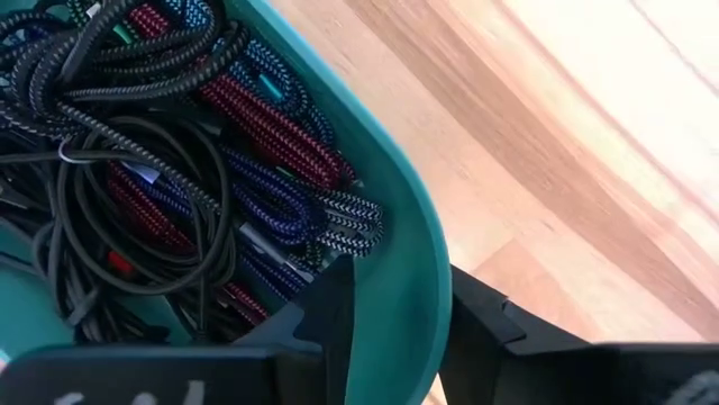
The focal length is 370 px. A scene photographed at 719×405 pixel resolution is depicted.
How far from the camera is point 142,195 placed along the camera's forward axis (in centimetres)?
16.3

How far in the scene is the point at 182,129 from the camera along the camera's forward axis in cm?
14.5

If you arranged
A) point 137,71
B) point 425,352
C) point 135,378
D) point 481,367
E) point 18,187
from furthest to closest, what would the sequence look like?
point 18,187
point 137,71
point 425,352
point 481,367
point 135,378

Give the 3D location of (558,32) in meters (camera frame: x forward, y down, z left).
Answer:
(0.171, -0.081, -0.095)

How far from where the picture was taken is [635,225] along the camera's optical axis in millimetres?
176

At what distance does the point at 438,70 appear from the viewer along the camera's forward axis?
0.181 m

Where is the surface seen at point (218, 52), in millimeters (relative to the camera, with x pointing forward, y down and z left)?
(120, -50, 46)

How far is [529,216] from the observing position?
183 mm

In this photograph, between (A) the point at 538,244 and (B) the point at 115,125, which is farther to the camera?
(A) the point at 538,244

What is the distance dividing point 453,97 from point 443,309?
0.128 meters

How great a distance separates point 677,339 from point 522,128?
0.129 meters

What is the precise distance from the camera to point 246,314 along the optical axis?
0.542ft

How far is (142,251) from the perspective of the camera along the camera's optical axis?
16.4cm

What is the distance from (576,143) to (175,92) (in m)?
0.177

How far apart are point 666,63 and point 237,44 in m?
0.187

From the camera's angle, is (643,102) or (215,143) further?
(643,102)

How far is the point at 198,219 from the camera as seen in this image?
5.93 inches

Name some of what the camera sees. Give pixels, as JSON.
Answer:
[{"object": "USB-C cables", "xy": [169, 169]}]
